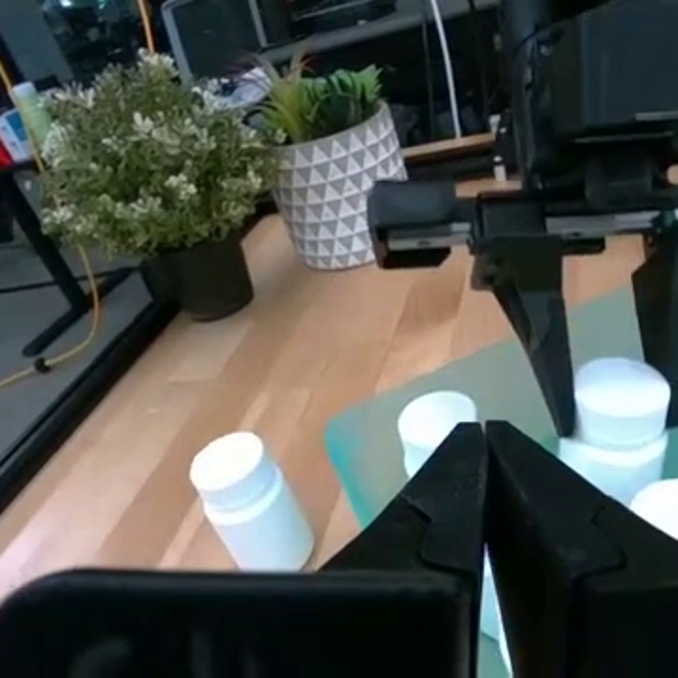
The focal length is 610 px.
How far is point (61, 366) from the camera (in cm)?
244.7
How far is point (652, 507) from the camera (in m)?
0.199
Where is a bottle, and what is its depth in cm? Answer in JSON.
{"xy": [251, 509], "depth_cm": 27.5}
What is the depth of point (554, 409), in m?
0.228
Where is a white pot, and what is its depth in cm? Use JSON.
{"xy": [332, 168], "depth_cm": 52.6}
